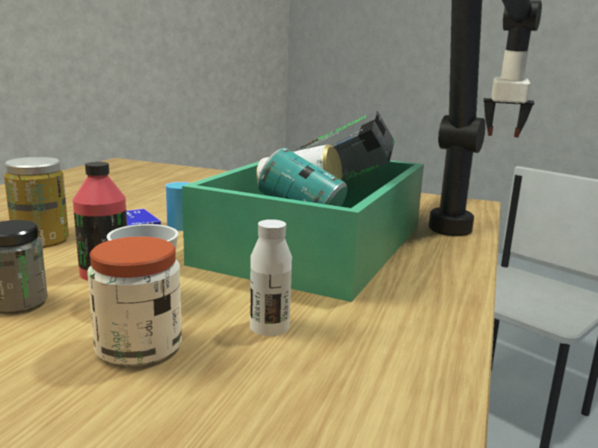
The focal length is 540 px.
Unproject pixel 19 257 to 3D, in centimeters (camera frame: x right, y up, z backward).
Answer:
(-31.7, -3.8, -61.5)

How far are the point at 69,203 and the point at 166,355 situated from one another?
664 millimetres

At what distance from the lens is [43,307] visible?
25.75 inches

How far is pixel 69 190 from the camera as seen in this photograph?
3.920ft

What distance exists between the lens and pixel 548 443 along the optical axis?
5.546 feet

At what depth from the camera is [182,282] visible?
0.739 m

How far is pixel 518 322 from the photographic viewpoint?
167.6 cm

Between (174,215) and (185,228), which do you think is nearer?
(185,228)

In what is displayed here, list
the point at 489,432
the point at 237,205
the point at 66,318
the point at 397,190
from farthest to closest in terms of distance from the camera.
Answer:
the point at 489,432 → the point at 397,190 → the point at 237,205 → the point at 66,318

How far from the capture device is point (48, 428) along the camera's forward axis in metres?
0.446

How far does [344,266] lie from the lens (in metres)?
0.690

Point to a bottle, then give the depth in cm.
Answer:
(96, 212), 70.3 cm

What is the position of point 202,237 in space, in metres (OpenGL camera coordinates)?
(-0.136, -0.019, -0.771)

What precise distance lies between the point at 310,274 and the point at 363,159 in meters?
0.291

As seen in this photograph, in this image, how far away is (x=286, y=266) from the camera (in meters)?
0.591

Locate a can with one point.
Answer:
[299, 180]

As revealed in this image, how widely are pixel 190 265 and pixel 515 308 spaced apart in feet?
4.239

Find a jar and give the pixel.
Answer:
[38,196]

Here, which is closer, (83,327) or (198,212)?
(83,327)

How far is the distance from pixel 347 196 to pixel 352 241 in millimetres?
392
